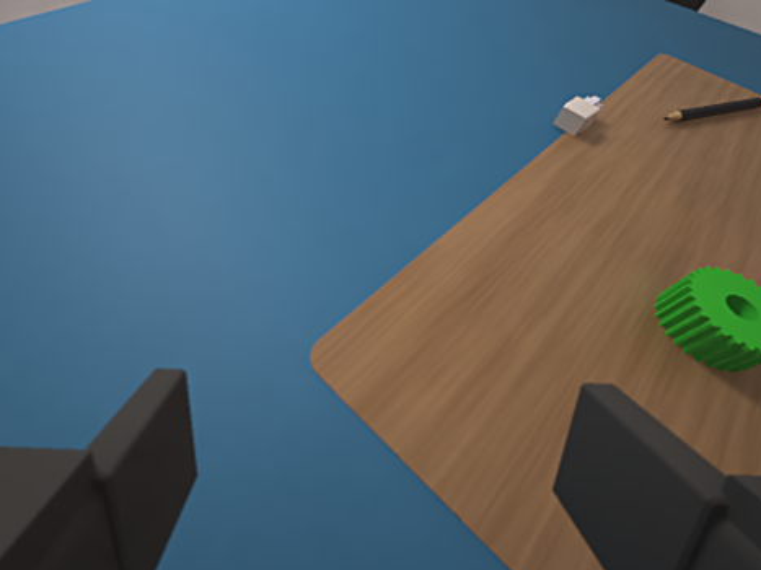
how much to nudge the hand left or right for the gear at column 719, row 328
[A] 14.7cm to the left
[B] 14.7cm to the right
B

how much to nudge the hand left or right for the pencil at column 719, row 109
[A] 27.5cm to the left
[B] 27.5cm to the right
B

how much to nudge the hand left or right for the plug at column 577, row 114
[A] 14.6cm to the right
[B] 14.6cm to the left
A

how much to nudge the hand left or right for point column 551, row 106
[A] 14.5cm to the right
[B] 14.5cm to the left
A

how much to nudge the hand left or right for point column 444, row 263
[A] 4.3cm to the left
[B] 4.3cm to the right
B

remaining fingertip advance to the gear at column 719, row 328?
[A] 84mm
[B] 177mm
A

